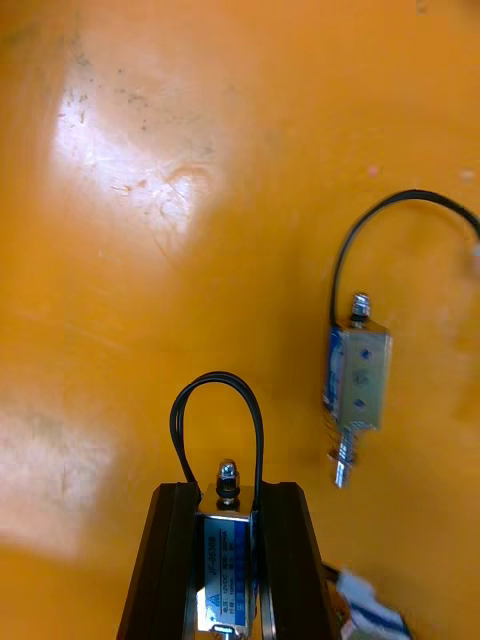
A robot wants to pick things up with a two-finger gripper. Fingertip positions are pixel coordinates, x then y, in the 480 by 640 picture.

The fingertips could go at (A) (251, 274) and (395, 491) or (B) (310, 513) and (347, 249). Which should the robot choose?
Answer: B

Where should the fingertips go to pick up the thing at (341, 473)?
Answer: [[289, 391], [402, 391]]

